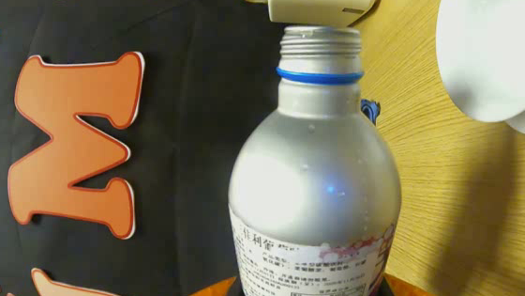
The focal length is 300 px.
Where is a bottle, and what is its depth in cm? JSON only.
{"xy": [313, 185], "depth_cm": 7.9}
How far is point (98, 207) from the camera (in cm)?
43.4
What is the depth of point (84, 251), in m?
0.421
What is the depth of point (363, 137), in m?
0.088
